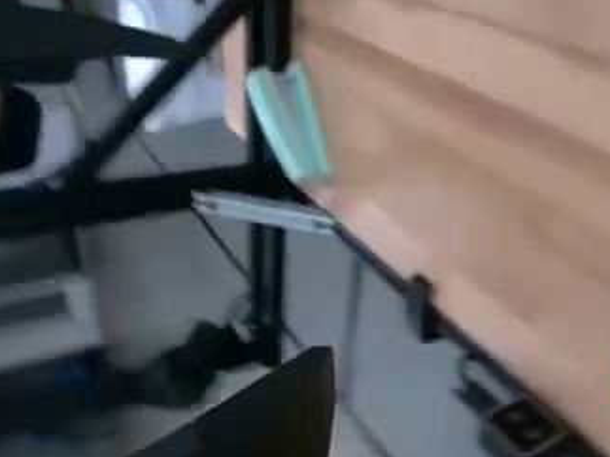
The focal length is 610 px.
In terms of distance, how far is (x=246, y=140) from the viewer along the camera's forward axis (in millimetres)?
749

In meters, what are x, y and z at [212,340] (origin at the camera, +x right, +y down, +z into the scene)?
(-0.112, 0.142, 0.796)

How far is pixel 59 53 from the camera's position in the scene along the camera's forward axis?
0.23 m

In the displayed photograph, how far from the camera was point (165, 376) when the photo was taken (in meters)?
0.76

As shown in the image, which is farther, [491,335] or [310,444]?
[491,335]

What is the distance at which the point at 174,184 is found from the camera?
664mm

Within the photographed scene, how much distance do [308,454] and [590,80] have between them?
1.014 feet

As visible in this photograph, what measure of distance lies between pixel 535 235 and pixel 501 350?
10.0 cm

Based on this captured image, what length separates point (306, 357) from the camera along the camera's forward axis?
0.333ft

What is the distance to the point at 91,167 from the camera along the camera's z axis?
2.040ft

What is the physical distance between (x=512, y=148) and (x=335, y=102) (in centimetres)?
24.0

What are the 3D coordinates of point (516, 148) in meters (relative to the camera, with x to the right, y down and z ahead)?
(0.138, -0.053, 0.386)

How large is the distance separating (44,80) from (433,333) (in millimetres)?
360

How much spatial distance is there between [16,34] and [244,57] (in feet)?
1.61

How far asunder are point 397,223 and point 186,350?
37.1cm

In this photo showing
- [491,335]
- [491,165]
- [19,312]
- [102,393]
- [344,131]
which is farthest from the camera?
[19,312]

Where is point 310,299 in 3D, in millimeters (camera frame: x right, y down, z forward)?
(10, 90, 784)

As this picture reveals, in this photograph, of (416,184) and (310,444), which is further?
(416,184)

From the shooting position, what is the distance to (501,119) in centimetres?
39.5

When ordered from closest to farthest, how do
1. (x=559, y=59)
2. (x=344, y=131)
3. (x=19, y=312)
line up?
(x=559, y=59), (x=344, y=131), (x=19, y=312)

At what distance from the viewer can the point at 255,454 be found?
70 mm

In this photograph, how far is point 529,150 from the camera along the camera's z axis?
376 millimetres

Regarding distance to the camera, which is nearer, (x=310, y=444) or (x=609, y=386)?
(x=310, y=444)
